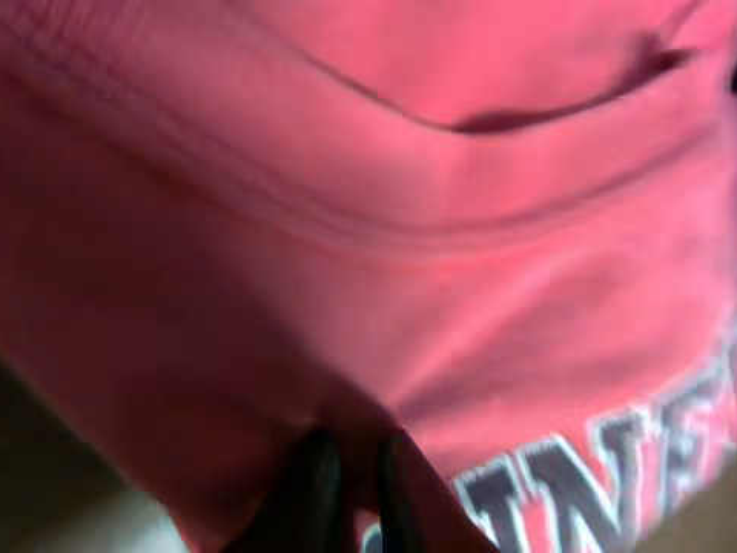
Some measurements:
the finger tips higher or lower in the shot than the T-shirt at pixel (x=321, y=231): lower
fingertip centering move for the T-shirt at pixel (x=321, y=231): 1 cm left, then 3 cm up
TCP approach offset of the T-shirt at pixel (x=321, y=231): 3 cm
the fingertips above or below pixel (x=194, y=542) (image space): above
